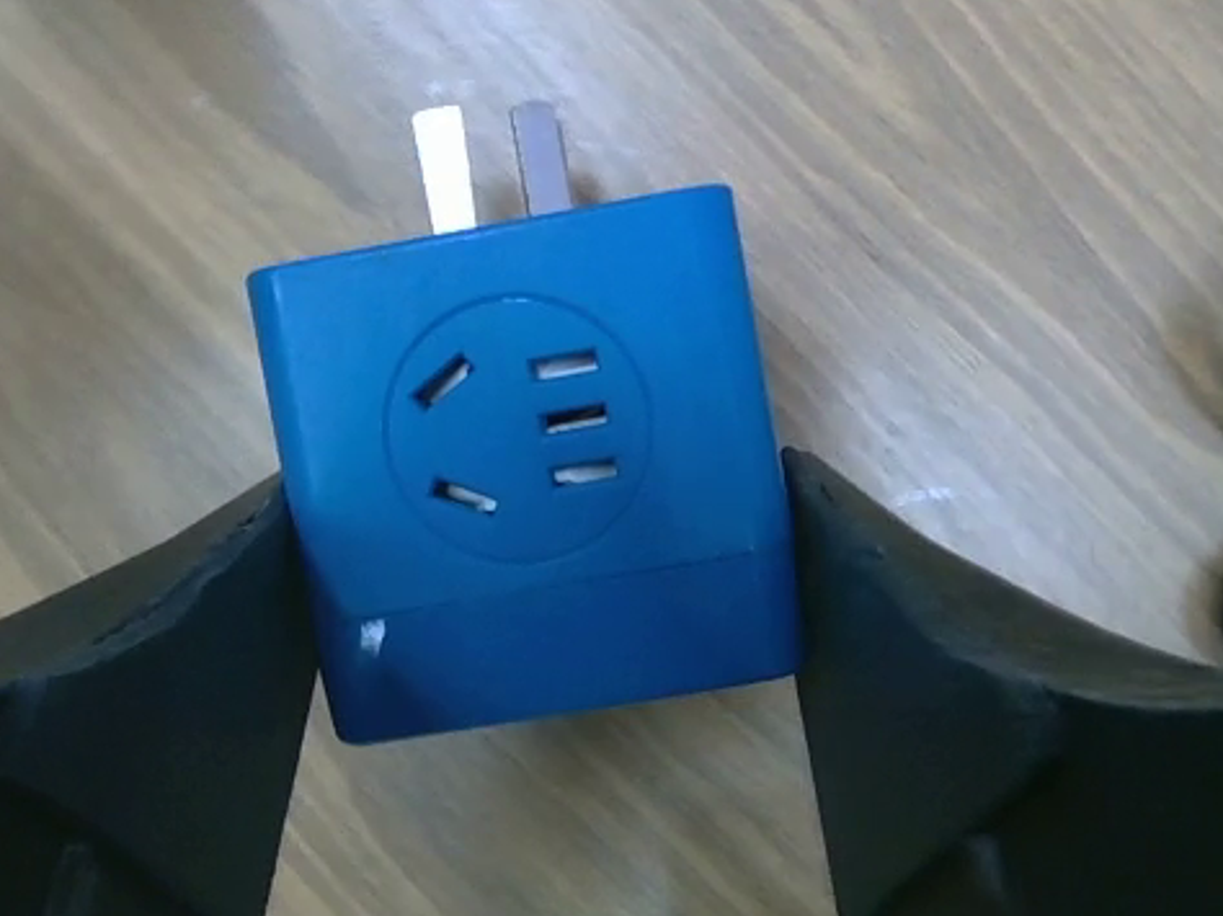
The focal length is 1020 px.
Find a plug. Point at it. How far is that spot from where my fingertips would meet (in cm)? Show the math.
Where the fingertips would meet: pixel (557, 477), depth: about 14.9 cm
Plug: pixel (522, 416), depth: about 11.4 cm
Forward = object depth - fingertip depth = 11.4 - 14.9 = -3.5 cm
Right of the fingertips: about -0.3 cm
Down from the fingertips: about -1.1 cm
Straight-line distance = sqrt(forward^2 + right^2 + down^2) = sqrt((-3.5)^2 + (-0.3)^2 + (-1.1)^2) = 3.7 cm
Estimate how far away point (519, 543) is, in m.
0.115
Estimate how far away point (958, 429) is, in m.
0.173
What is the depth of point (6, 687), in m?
0.067
